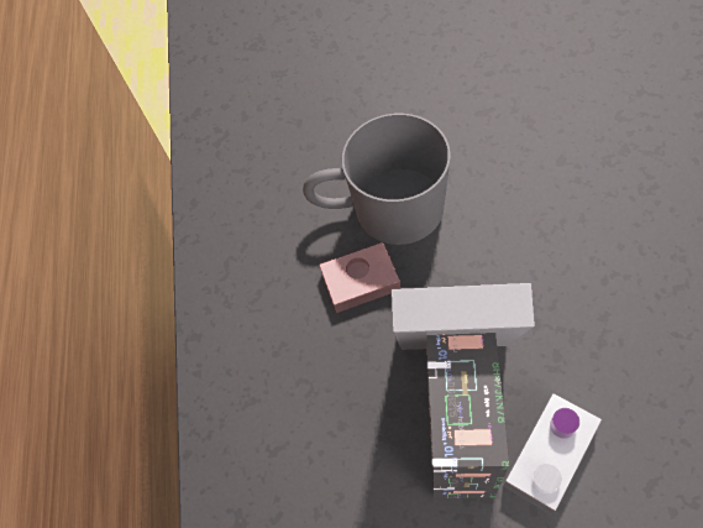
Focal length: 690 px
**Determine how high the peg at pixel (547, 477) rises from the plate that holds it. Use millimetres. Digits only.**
9

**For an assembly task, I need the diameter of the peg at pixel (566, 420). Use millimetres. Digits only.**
19

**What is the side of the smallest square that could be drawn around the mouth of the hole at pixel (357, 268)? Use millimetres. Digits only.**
21

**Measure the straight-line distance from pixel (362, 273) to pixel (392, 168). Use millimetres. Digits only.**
117

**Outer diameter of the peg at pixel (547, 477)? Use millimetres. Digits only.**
19

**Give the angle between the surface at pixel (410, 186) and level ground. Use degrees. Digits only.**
0

